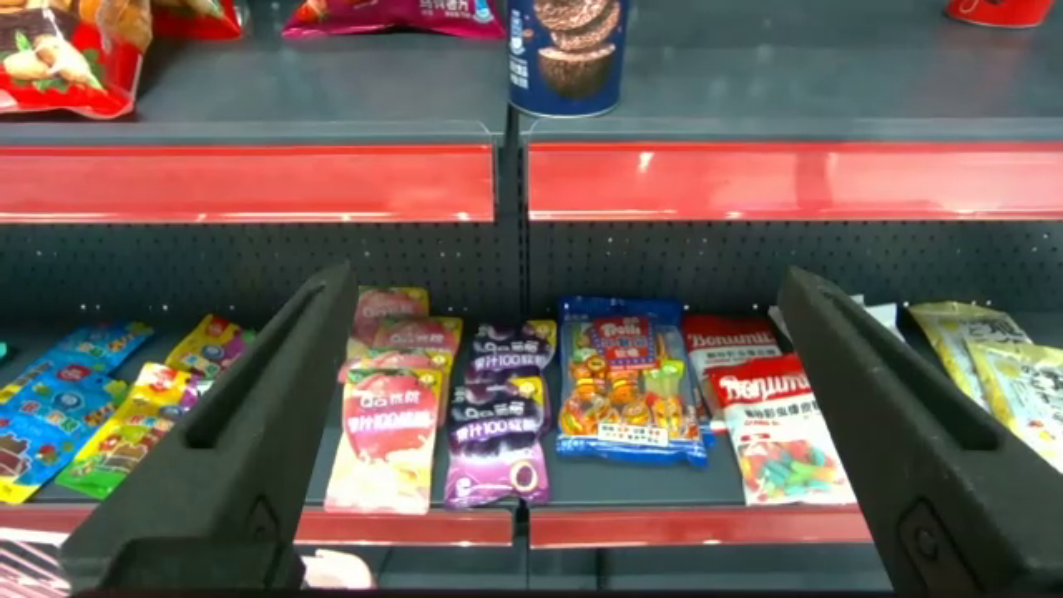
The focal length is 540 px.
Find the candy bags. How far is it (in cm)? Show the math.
Position in the image: (631, 399)
Edge pixels: (562, 379), (691, 382)
Size in pixels = sqrt((691 - 562)^2 + (382 - 379)^2) = 129 px
Physical size: about 15.4 cm
Distance from the camera = focal length * physical size / size in pixels = 540 * 15.4 / 129 = 64.5 cm
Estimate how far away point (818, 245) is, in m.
0.70
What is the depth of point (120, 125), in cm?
29.5
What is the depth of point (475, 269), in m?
0.71
